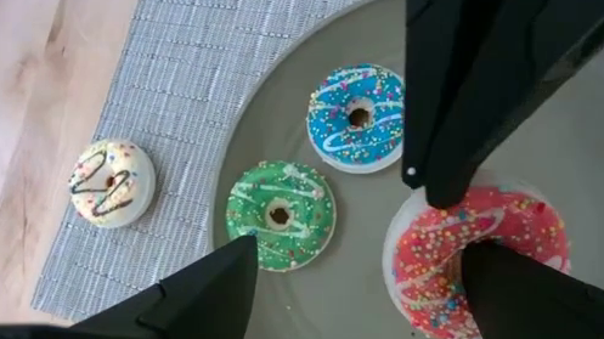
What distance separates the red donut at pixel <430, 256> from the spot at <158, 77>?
approximately 19.9 cm
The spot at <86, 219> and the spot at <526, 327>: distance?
approximately 21.3 cm
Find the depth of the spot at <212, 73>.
approximately 22.4 cm
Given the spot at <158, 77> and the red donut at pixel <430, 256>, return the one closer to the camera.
the red donut at pixel <430, 256>
